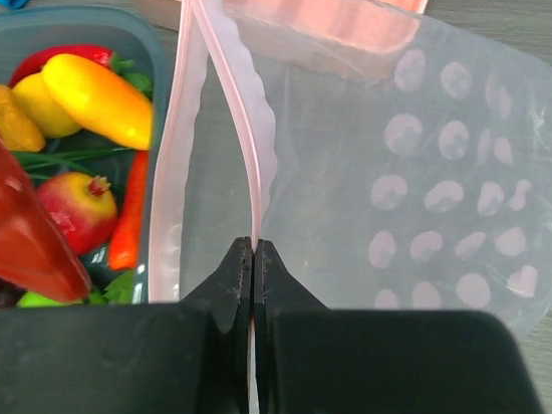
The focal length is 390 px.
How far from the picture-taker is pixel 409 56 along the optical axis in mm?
363

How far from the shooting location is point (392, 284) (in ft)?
1.243

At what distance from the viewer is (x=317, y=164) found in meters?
0.379

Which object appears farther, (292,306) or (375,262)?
(375,262)

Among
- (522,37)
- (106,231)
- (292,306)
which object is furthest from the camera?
(522,37)

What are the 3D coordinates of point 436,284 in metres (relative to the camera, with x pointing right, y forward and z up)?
(0.149, 0.371, -0.072)

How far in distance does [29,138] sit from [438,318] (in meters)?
0.389

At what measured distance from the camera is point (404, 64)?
364 mm

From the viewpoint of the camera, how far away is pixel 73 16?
0.375m

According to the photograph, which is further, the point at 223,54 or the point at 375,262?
the point at 375,262

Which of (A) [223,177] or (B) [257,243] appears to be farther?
(A) [223,177]

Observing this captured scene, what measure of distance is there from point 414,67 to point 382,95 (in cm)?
3.7

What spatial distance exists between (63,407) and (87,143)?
443mm

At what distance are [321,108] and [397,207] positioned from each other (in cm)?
11.9

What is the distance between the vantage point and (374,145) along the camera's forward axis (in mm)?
375

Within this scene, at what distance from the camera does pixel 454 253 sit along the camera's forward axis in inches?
14.55

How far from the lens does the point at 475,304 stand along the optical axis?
1.181 feet

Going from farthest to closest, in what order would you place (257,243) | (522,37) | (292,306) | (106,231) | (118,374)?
(522,37) → (106,231) → (257,243) → (292,306) → (118,374)

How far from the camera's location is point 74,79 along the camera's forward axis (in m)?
0.334

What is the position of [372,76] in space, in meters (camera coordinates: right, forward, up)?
(0.090, 0.367, 0.121)

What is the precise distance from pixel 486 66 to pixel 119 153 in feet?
1.219

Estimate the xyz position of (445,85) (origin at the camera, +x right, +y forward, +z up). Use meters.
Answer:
(0.155, 0.362, 0.111)

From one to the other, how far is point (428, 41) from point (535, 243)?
208 millimetres
